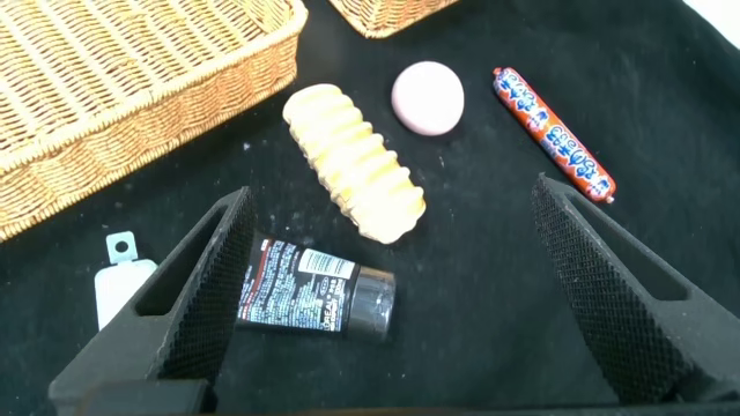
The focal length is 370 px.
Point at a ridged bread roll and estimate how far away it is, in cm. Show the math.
Position in the image: (363, 177)
Edges: (297, 92), (406, 230)
Apparent span = sqrt((406 - 297)^2 + (230 - 92)^2) = 176 px
Actual span: about 14.3 cm
Depth = focal length * actual span / apparent span = 370 * 14.3 / 176 = 30.1 cm
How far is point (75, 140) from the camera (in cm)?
21.6
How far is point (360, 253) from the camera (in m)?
0.300
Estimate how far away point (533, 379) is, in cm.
29.5
